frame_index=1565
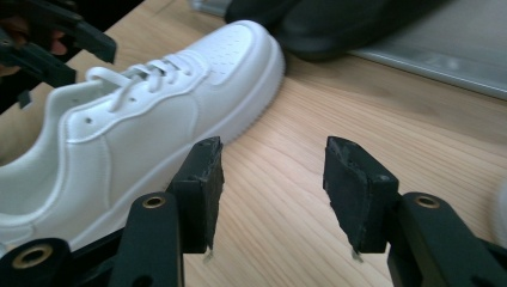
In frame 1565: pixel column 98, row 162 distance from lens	17.7 cm.
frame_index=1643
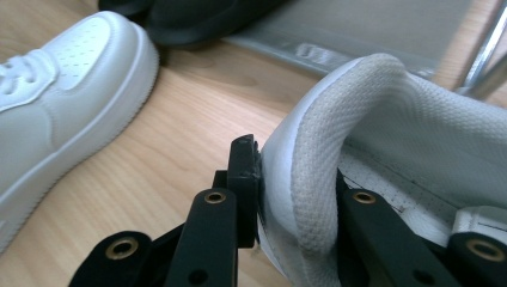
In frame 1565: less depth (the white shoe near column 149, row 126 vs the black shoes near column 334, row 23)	The white shoe.
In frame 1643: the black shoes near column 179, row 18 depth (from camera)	22.6 cm.
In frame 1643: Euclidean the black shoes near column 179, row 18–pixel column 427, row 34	20.4 cm.
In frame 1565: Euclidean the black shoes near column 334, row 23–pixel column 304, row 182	14.5 cm.
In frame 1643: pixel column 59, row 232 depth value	21.5 cm.
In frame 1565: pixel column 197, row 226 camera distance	7.5 cm.
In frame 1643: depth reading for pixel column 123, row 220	20.5 cm.
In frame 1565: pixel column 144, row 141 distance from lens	19.3 cm.
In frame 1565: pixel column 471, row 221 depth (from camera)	15.8 cm.
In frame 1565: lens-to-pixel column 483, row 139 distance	18.0 cm.
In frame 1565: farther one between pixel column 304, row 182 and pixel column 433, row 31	Pixel column 433, row 31.
